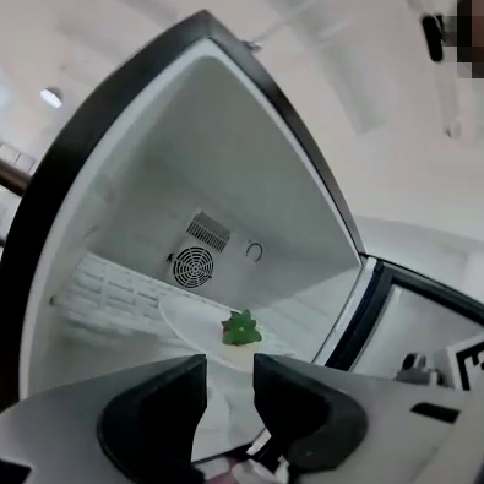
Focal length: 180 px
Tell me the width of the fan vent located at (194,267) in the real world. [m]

about 0.078 m

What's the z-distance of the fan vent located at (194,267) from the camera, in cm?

about 33.5 cm

